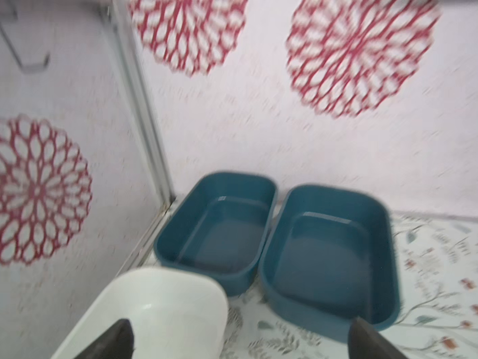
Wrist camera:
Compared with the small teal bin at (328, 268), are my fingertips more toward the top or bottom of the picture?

Bottom

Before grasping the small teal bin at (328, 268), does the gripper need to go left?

No

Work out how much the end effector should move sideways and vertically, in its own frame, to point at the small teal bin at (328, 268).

Right: 13.2 cm, down: 15.9 cm

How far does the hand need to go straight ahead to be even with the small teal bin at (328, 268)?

Approx. 20.8 cm

